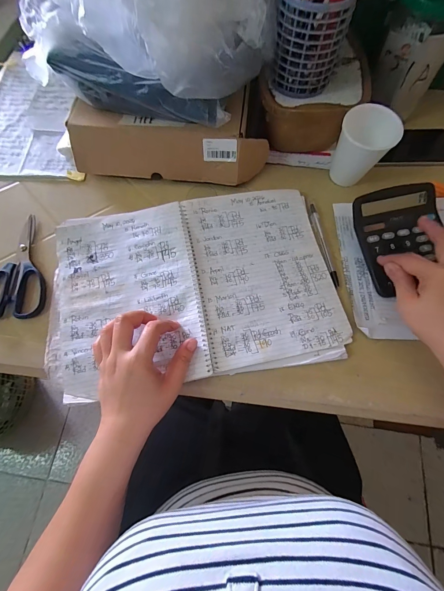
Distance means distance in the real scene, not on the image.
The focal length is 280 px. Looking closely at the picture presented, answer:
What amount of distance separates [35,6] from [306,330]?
560 millimetres

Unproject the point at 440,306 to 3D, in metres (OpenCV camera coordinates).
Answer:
(0.225, 0.011, 0.291)

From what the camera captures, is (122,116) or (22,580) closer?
(22,580)

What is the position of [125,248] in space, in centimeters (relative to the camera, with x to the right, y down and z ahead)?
(-13.6, -6.6, 39.8)

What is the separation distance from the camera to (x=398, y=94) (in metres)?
0.444

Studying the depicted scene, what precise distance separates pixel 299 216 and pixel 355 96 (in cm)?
17.9

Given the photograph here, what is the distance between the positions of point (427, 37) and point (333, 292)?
0.368 m

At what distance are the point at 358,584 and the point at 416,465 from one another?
3.175 feet

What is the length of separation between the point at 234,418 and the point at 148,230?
0.327 m

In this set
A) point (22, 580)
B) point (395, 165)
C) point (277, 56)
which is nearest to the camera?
point (22, 580)

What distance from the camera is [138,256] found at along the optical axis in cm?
39.5

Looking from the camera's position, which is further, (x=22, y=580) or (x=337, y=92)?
(x=337, y=92)

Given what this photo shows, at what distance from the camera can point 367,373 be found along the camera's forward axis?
0.352 meters

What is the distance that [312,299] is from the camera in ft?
1.252

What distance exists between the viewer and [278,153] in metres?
0.476

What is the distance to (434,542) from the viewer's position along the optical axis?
83.4 cm

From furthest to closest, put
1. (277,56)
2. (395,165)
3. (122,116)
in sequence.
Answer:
(395,165) → (122,116) → (277,56)

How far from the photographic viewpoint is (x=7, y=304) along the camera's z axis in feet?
1.255

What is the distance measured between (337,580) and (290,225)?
37.7cm

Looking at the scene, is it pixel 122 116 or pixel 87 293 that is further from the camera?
pixel 122 116

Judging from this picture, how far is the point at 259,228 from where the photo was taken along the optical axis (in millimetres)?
415

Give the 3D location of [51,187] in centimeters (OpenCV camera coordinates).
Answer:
(-27.9, -17.8, 46.2)

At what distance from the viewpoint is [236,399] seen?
348 mm
